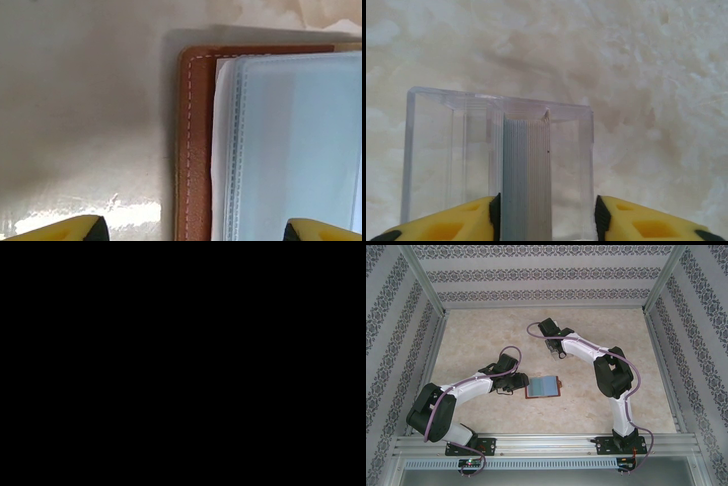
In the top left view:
> how far in front of the tool tip is the card holder at (197, 178), along the approach
[millimetres] No need to be exact. Tell me briefly.
Close to 28 millimeters.
